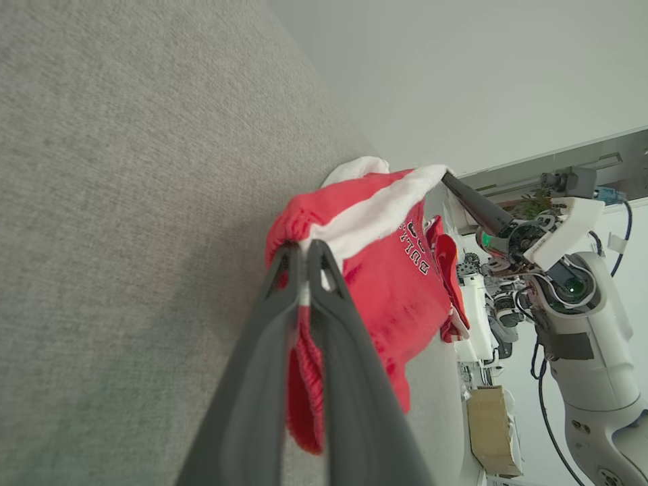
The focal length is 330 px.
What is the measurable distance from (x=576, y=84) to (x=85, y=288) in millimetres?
1010

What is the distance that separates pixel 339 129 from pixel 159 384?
254mm

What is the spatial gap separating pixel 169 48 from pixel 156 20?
0.013 meters

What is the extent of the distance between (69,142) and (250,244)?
3.43 inches

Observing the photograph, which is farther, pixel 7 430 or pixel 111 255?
pixel 111 255

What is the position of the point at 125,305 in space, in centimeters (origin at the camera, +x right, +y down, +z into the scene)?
(-6.6, 2.1, 10.4)

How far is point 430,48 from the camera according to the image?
0.617 m

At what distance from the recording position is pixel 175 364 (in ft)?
0.384

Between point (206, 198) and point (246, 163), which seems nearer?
point (206, 198)

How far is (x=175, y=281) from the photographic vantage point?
12.3 centimetres

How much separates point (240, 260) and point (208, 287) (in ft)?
0.078

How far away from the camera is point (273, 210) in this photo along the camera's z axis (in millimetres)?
186

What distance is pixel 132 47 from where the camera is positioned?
12.4 centimetres

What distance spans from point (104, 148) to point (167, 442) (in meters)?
0.105

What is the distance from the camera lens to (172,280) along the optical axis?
4.79 inches

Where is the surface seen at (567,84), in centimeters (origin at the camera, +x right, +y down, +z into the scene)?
(55.3, -36.2, 76.6)

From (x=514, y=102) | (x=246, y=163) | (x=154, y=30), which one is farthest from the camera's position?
(x=514, y=102)

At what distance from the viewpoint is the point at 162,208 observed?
123 millimetres

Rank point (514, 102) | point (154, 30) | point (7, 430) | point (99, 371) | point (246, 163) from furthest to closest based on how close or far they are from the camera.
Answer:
point (514, 102) → point (246, 163) → point (154, 30) → point (99, 371) → point (7, 430)

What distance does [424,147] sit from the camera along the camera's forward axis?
0.931 metres

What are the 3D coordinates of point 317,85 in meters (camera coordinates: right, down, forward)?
(-0.006, -0.141, 0.289)

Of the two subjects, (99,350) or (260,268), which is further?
(260,268)

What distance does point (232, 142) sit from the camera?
0.167 m
